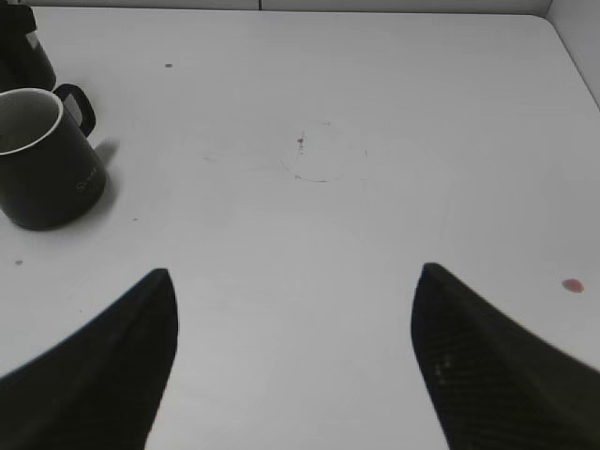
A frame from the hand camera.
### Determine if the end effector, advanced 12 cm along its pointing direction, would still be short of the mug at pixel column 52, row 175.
yes

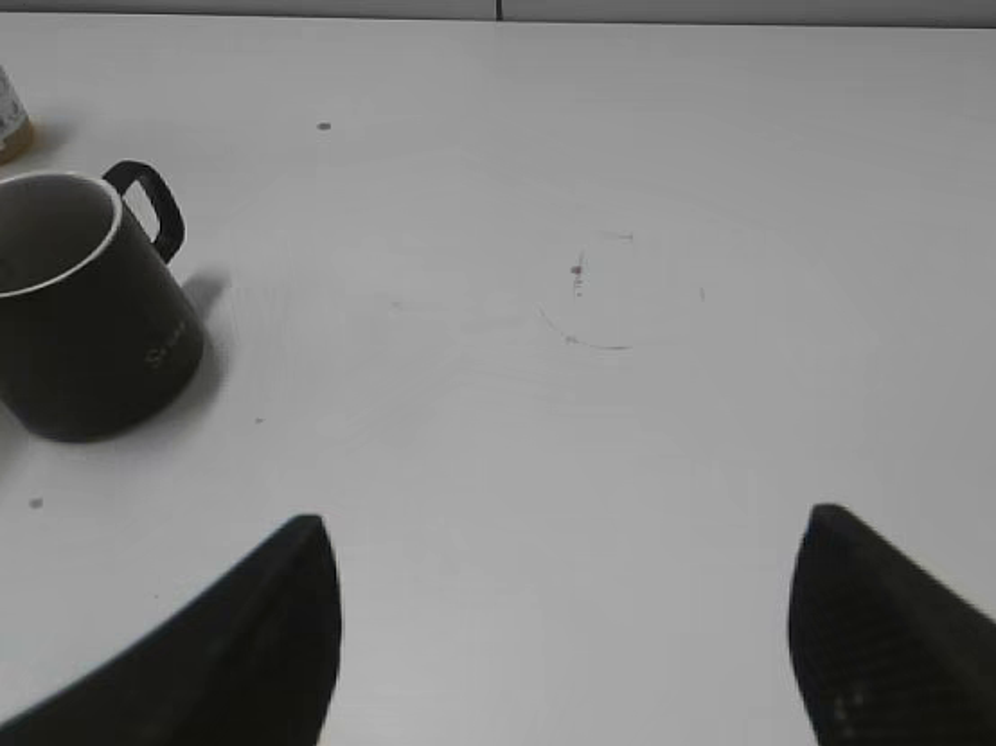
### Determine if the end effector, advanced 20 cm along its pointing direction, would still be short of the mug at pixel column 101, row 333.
yes

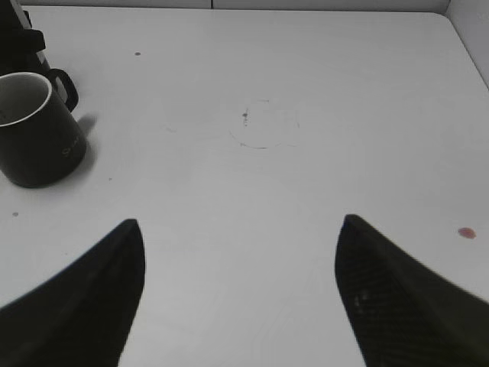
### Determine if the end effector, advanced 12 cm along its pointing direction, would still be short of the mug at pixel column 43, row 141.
yes

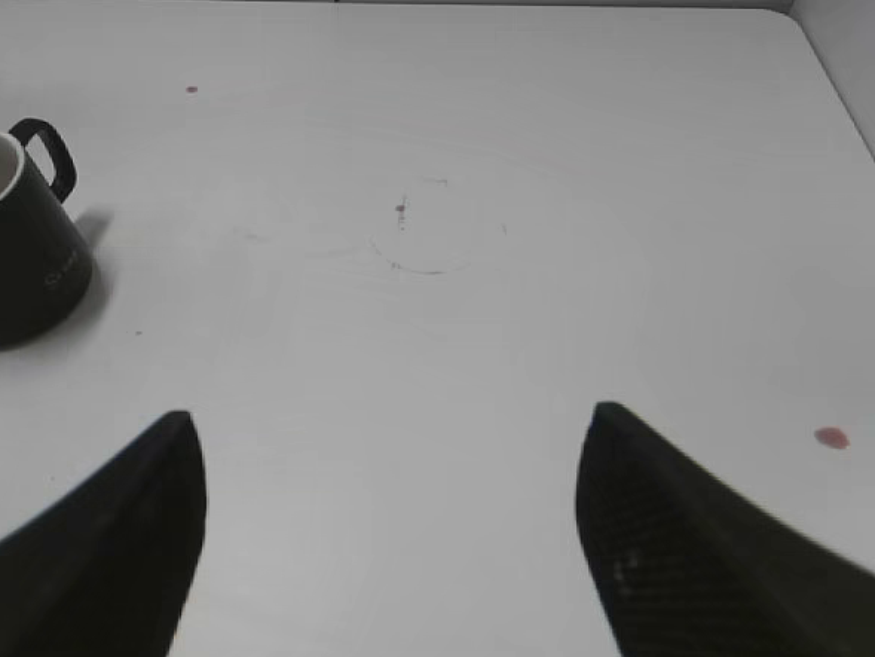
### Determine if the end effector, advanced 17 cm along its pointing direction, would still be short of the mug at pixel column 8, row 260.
yes

